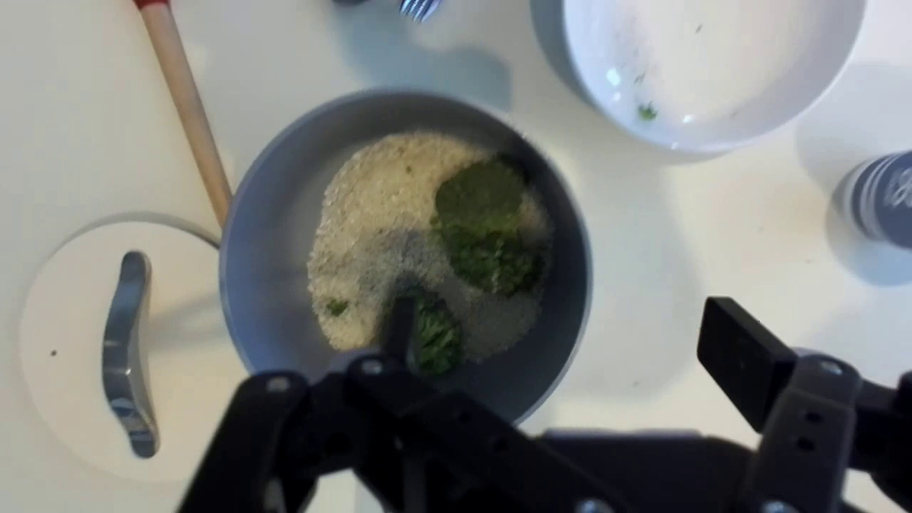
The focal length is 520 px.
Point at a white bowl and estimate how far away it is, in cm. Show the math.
Position in the image: (723, 65)
Edge pixels: (578, 76), (838, 76)
Span in pixels = 838 - 578 = 260 px
Physical span ≈ 16.2 cm
Depth = focal length * physical span / span in pixels = 520 * 16.2 / 260 = 32.4 cm
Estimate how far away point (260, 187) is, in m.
0.274
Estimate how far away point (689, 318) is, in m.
0.392
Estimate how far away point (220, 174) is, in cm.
38.5
